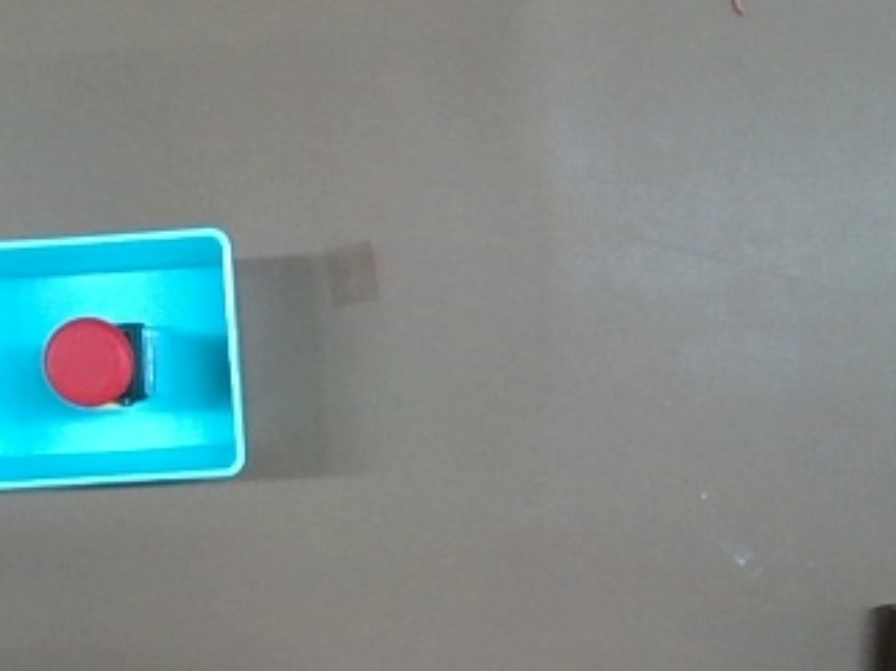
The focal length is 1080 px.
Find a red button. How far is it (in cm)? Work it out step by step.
Location: (90, 360)
Edges: (45, 363), (134, 363)
Span in the image = 134 - 45 = 89 px
Actual span: about 3.8 cm
Depth = focal length * actual span / span in the image = 1080 * 3.8 / 89 = 46.1 cm
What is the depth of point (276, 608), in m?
0.552
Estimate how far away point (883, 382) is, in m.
0.542
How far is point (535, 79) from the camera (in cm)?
52.8
